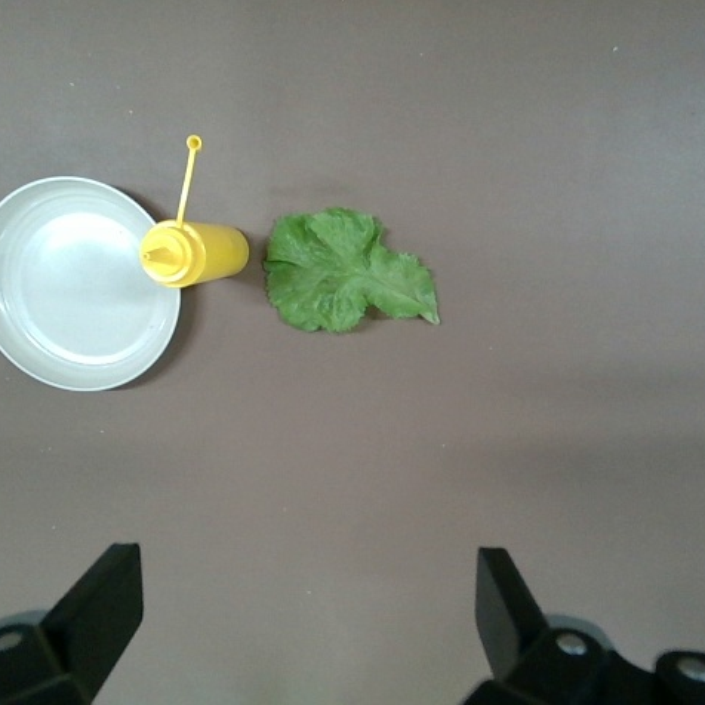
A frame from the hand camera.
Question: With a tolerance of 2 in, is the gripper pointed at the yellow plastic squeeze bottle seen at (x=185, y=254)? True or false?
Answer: false

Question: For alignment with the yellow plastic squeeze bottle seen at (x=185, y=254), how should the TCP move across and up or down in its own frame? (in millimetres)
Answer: It's 99 mm to the left and 99 mm up.

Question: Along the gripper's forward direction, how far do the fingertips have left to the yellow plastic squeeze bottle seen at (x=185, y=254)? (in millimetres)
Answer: 238 mm or so.

